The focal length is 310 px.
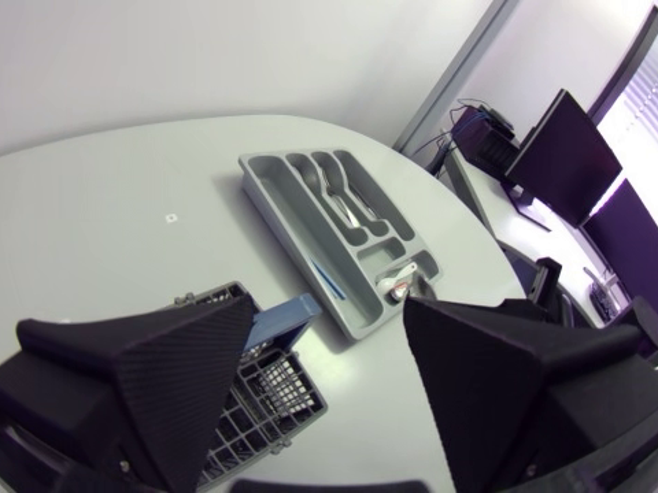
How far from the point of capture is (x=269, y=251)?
482 mm

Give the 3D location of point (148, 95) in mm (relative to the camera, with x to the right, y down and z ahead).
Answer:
(-360, -294, 488)

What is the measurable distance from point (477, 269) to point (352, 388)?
495 mm

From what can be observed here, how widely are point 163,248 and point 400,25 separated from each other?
904 mm

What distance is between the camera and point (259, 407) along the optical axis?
8.70 inches

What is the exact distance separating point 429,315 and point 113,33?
58.9cm

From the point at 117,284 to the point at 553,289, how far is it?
0.48 m

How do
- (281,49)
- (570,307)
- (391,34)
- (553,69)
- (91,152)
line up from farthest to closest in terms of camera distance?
(553,69)
(570,307)
(391,34)
(281,49)
(91,152)

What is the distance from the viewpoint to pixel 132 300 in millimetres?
330

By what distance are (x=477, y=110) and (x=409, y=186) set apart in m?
0.74

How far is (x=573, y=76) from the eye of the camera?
124.9 cm

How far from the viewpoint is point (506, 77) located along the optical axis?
1357mm

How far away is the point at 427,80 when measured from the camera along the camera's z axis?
44.96 inches

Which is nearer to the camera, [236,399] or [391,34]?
[236,399]

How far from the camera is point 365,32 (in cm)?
71.8

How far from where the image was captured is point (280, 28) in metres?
0.56

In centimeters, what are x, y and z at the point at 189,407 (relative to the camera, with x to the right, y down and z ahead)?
(-3.5, 4.1, 6.5)

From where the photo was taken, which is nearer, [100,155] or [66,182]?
[66,182]

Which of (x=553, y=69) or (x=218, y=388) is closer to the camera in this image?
(x=218, y=388)

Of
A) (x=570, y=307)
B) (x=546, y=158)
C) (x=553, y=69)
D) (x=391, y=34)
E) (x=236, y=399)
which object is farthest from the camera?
(x=553, y=69)

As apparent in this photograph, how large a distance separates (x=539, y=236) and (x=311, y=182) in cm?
111.6

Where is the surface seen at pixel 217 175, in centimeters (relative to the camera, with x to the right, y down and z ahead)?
(-20.4, -12.6, 53.0)

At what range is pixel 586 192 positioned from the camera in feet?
3.61
